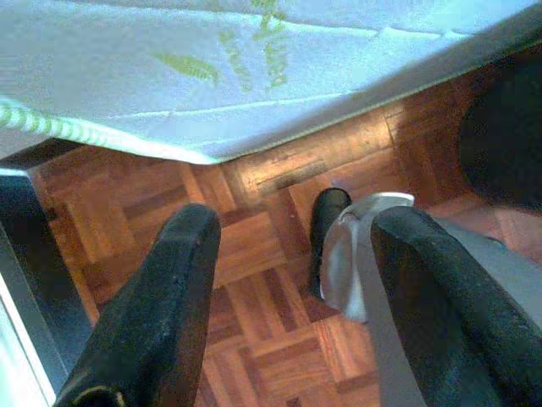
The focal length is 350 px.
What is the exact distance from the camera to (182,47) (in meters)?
0.14

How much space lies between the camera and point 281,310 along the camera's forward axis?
663 mm

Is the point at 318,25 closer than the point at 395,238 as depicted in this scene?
No

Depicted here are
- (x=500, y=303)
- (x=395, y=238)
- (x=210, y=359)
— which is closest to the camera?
(x=500, y=303)

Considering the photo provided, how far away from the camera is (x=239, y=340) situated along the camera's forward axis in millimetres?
682

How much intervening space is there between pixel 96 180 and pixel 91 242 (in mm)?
126

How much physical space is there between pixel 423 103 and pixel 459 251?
604 millimetres

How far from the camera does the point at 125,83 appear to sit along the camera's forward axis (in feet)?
0.52

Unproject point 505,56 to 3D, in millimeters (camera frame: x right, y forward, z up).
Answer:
(381, 563, 239)

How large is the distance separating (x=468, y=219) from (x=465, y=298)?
652 millimetres

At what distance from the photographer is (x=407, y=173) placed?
24.35 inches

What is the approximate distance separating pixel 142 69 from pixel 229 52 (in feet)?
0.13

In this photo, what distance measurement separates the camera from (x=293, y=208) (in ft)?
2.10

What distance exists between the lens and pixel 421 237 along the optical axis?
0.08 m

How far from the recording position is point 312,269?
0.63 m

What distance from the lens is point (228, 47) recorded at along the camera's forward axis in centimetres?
15.5

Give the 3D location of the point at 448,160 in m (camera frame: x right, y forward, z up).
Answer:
(0.313, 0.614, 0.074)

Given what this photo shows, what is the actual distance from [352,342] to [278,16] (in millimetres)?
640

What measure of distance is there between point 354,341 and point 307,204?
0.28 metres

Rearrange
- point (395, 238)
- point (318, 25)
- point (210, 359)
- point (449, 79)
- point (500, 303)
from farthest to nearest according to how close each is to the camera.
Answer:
point (210, 359) > point (449, 79) > point (318, 25) > point (395, 238) > point (500, 303)

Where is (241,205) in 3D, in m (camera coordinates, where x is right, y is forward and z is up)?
(-0.059, 0.644, -0.006)

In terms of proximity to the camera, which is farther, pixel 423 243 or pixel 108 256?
pixel 108 256

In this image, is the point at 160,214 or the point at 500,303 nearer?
the point at 500,303
